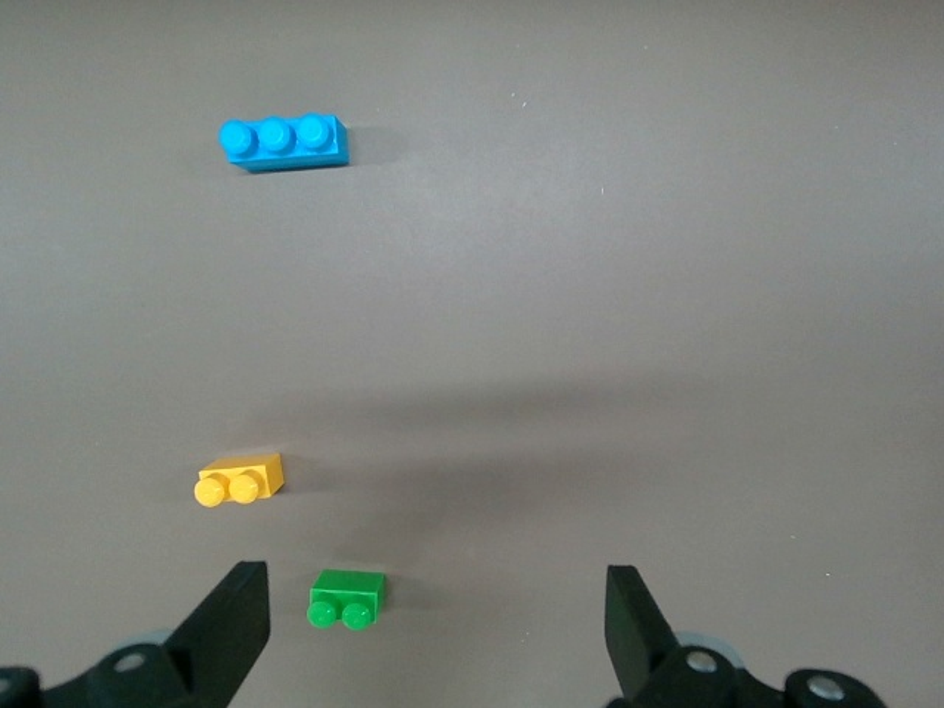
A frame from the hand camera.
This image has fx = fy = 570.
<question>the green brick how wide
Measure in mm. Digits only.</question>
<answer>66</answer>
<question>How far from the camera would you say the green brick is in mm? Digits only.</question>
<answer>526</answer>
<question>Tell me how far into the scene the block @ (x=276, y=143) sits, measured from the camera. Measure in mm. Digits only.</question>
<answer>460</answer>
